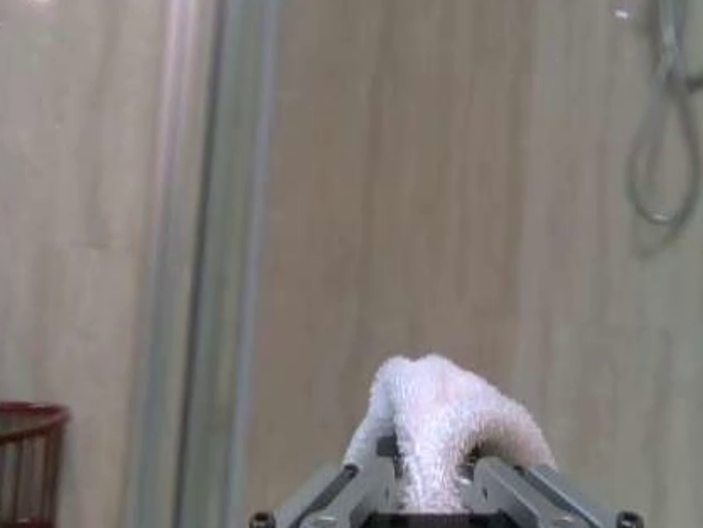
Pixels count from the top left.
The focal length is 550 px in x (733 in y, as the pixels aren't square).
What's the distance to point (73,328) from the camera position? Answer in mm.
973 millimetres

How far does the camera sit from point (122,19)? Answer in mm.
1015 millimetres

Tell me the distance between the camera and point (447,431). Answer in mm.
179 millimetres

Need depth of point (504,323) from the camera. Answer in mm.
1335 millimetres

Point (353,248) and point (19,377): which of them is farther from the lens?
point (353,248)

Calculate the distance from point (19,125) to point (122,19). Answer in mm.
219 millimetres

